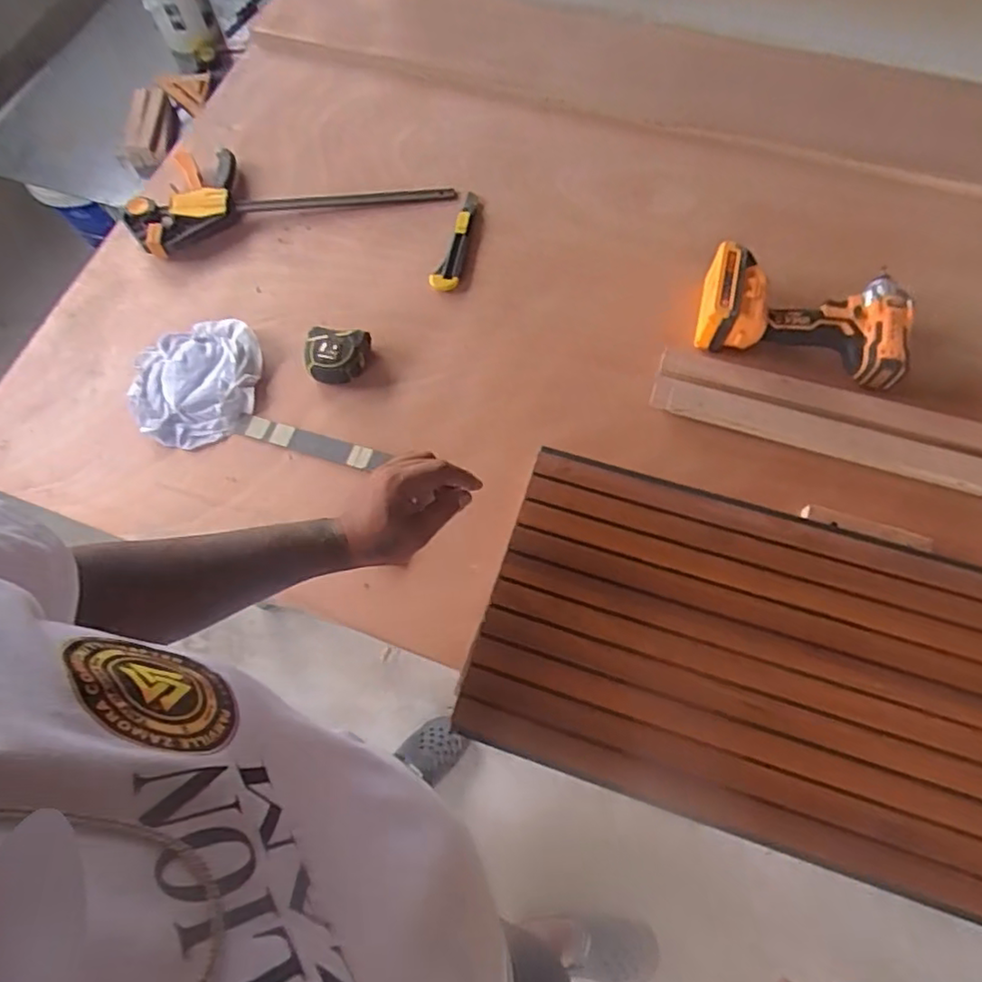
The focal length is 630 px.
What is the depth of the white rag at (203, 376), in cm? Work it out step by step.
Endpoints: (130, 384), (258, 384)
True size ~ 16.2 cm
Apparent size = 258 - 130 = 128 px
Distance from the camera = focal length * true size / apparent size = 630 * 16.2 / 128 = 79.7 cm
